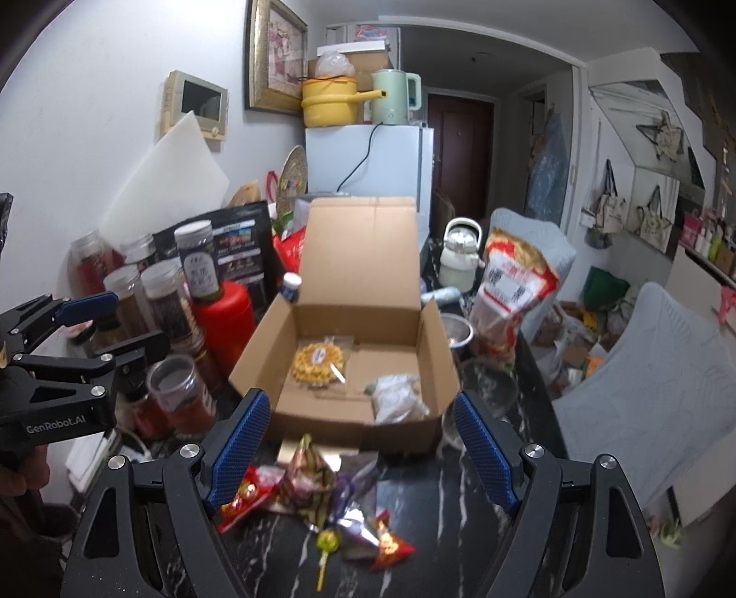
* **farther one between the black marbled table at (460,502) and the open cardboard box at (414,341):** the open cardboard box
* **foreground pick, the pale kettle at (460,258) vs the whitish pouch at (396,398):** the whitish pouch
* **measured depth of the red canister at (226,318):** 399 mm
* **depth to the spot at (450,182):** 3468 mm
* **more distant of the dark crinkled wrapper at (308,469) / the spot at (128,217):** the spot at (128,217)
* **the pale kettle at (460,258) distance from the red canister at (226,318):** 543 mm
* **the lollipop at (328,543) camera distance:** 229 mm
